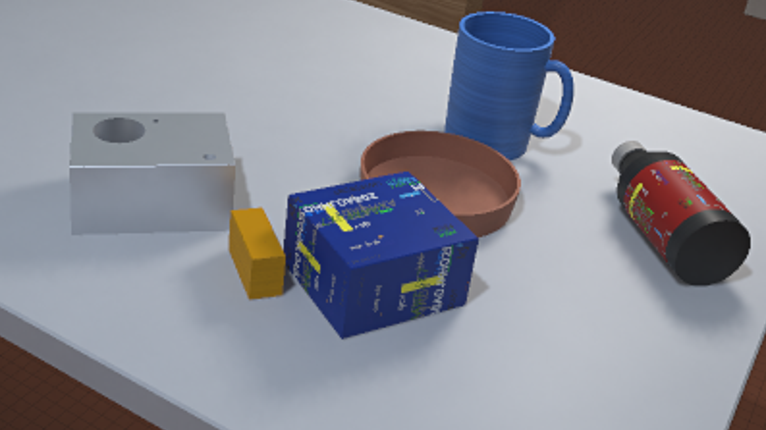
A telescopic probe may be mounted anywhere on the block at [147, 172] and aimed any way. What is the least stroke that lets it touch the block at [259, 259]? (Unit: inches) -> 0.9 inches
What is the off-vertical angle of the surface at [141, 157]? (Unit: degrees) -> 88°
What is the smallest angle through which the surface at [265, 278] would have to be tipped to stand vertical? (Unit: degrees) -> 0°
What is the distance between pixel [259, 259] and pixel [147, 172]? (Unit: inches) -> 4.4 inches
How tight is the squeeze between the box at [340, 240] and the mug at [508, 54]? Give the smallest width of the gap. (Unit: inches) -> 5.9 inches
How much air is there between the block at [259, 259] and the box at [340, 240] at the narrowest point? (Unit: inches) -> 0.4 inches
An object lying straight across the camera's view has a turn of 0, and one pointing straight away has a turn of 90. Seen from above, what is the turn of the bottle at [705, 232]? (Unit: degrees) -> 76°
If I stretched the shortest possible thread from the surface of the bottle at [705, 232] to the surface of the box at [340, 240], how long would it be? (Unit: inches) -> 6.4 inches
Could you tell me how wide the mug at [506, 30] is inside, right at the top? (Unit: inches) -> 3.0 inches
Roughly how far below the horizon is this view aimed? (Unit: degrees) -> 33°
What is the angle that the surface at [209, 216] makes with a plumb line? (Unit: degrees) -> 0°
